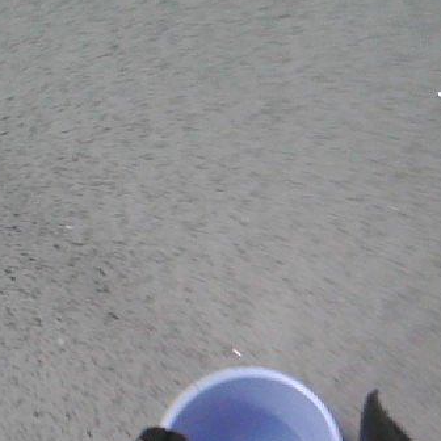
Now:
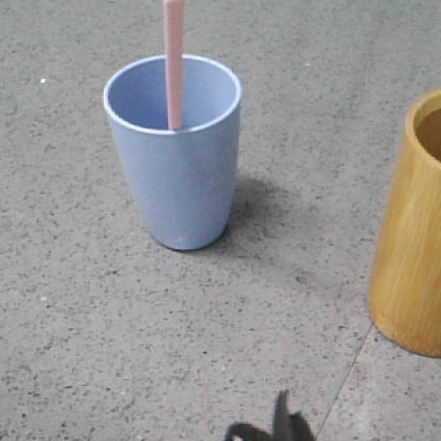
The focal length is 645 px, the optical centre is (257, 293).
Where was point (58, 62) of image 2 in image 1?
[150, 161]
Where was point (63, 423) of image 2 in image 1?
out of view
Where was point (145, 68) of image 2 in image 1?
[227, 387]
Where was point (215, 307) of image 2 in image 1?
out of view
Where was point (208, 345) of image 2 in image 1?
out of view
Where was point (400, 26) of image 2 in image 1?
out of view
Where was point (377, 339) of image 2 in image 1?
out of view
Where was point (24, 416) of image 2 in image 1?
out of view
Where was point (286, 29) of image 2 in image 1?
out of view
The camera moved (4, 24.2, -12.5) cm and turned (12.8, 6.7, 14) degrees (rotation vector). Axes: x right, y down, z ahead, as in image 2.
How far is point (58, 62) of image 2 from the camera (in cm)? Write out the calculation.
In image 1: (150, 161)
Lens distortion: small
Corrected for the turn = (150, 161) rotated by (-12.8, -6.7, -14) degrees = (62, 343)
Shift in y = 343 - 62 = 281 px
Pixels from centre = 343 - 293 = 50 px
Depth = (focal length * move down - pixels from centre * move ahead) / shift = (645 * 24.2 - 50 * (-12.5)) / 281 = (15609 - (-625)) / 281 = 16234 / 281 = 57.8 cm
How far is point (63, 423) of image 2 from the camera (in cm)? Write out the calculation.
In image 1: out of view, so can't triangulate
Depth ≈ 35.1 cm
